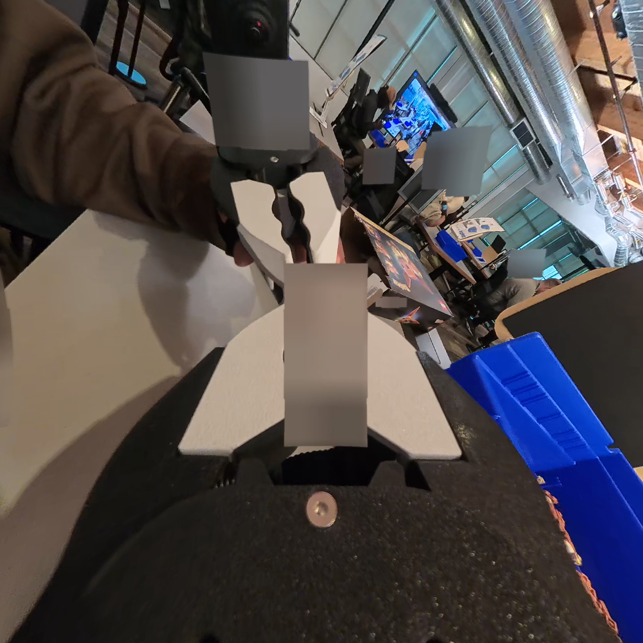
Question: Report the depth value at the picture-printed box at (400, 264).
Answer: 63.7 centimetres

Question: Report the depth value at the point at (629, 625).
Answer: 27.1 centimetres

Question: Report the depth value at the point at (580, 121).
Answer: 426.5 centimetres

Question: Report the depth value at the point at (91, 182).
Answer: 27.1 centimetres

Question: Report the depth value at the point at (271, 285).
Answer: 19.4 centimetres

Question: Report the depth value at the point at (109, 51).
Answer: 207.7 centimetres

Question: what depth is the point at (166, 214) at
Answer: 29.8 centimetres

